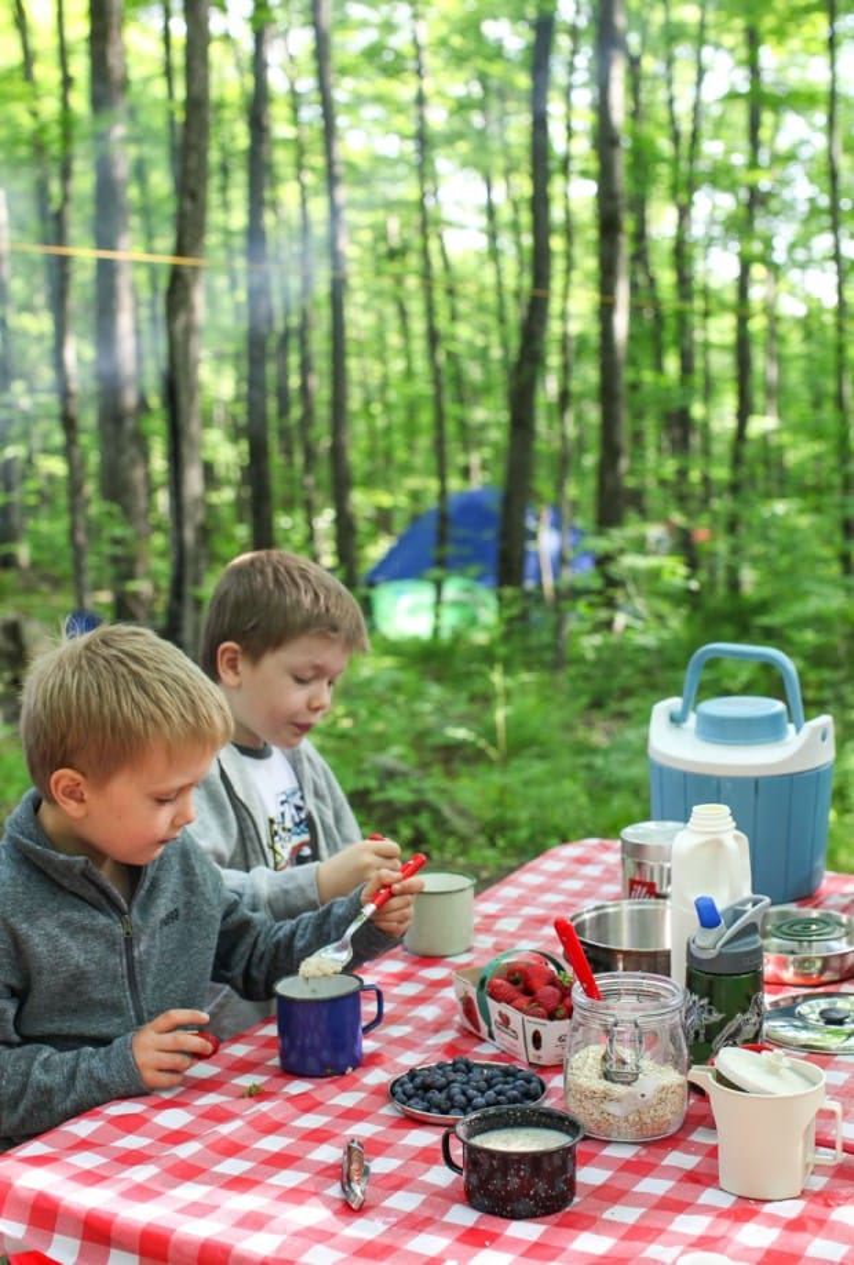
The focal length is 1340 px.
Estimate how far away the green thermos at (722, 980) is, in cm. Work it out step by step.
Edge pixels: (712, 899), (703, 1064)
Physical size parallel to the image plane ≈ 18.2 cm
Size in pixels = √((712 − 703)² + (1064 − 899)²) = 165 px
Depth = focal length × physical size / size in pixels = 1340 × 18.2 / 165 = 147.8 cm
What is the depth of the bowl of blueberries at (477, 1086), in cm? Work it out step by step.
Edge pixels: (394, 1105), (534, 1073)
Physical size parallel to the image plane ≈ 15.8 cm
Size in pixels = √((534 − 394)² + (1105 − 1073)²) = 144 px
Depth = focal length × physical size / size in pixels = 1340 × 15.8 / 144 = 147.0 cm
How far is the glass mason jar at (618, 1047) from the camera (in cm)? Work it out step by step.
Edge pixels: (625, 972), (625, 1144)
Physical size parallel to the image plane ≈ 17.8 cm
Size in pixels = 1144 − 972 = 172 px
Depth = focal length × physical size / size in pixels = 1340 × 17.8 / 172 = 138.7 cm
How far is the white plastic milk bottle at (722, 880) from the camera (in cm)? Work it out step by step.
Edge pixels: (684, 826), (684, 985)
Physical size parallel to the image plane ≈ 19.5 cm
Size in pixels = 985 − 826 = 159 px
Depth = focal length × physical size / size in pixels = 1340 × 19.5 / 159 = 164.3 cm
